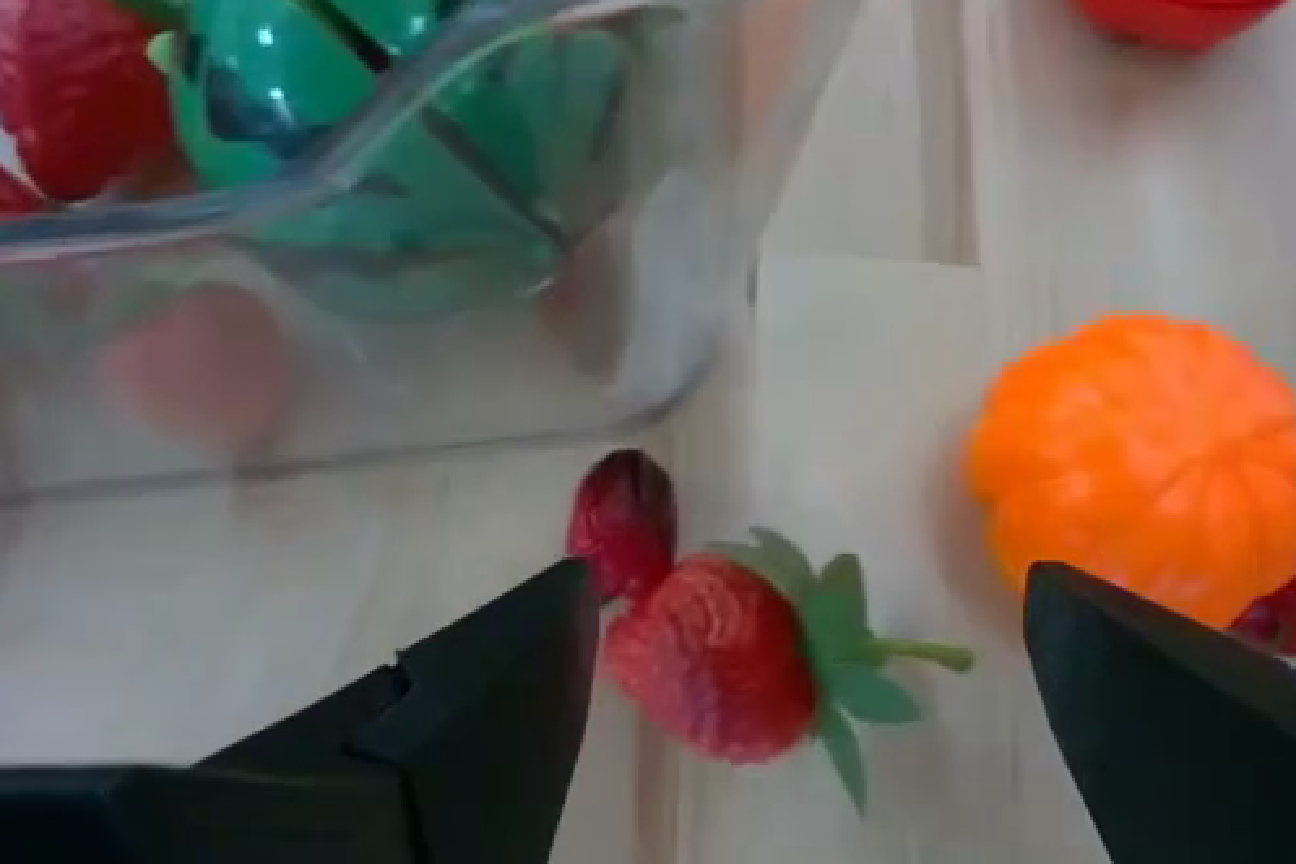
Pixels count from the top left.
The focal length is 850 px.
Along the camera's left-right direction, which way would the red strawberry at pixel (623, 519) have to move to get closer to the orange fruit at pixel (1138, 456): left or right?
Right
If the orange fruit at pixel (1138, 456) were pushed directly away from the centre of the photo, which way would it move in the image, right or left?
Right
